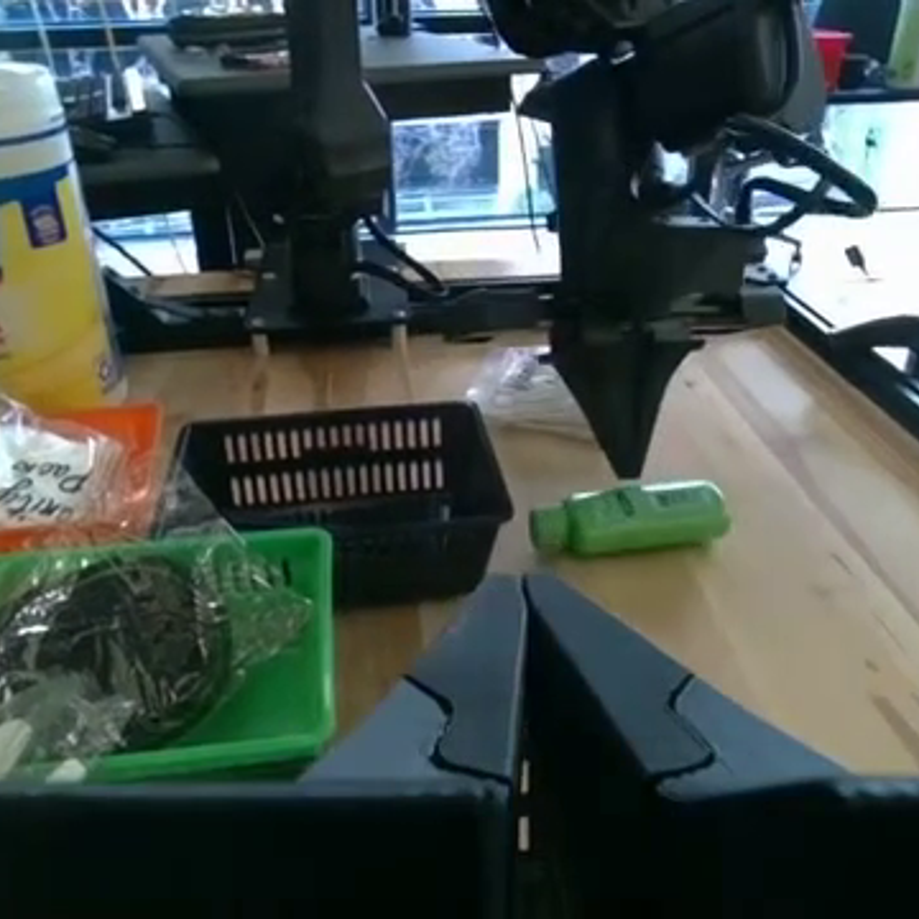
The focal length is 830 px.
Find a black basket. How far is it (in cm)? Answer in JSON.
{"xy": [376, 473], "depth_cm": 45.2}
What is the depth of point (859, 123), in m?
3.32
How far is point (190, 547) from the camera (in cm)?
32.9
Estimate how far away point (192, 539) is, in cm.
32.8
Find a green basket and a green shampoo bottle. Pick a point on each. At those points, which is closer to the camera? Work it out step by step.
Green basket: at (274, 698), depth ~ 32.5 cm
Green shampoo bottle: at (631, 519), depth ~ 40.7 cm
Comparison: 32.5 < 40.7
Closer to the camera: green basket
